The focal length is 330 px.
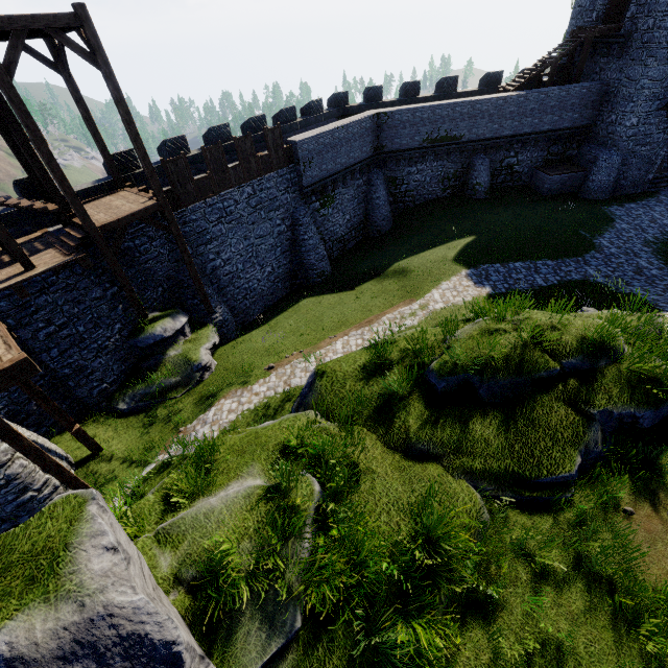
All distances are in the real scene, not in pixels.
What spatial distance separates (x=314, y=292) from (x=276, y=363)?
8.62 m

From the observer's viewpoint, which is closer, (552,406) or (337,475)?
(337,475)

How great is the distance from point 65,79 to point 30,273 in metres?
8.18

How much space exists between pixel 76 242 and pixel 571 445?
16.6 meters

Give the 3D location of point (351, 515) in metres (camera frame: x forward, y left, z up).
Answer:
(5.68, -0.29, -3.08)

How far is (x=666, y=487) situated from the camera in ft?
20.0

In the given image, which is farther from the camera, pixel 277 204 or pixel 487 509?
pixel 277 204

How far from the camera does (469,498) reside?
5.90m

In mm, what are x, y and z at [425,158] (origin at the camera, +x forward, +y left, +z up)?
(26031, -7118, 13707)

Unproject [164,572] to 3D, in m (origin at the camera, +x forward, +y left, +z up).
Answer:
(4.49, 2.28, -3.20)

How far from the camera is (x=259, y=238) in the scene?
20.2m

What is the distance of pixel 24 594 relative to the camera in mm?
3010

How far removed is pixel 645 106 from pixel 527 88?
8352 millimetres

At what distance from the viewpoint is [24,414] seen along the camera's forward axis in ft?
40.3

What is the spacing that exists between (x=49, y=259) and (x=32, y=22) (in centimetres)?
712

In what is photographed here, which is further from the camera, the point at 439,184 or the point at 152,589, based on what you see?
the point at 439,184

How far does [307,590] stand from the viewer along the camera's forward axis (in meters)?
4.91

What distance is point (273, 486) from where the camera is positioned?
18.2 feet

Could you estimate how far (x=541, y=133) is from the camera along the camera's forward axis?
25.4 metres

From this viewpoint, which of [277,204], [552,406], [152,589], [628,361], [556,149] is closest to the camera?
[152,589]

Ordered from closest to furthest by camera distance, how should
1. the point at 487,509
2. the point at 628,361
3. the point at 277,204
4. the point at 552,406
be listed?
1. the point at 487,509
2. the point at 552,406
3. the point at 628,361
4. the point at 277,204

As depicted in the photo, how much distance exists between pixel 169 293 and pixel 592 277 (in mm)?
21840

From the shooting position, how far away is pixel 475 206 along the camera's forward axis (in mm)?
26219
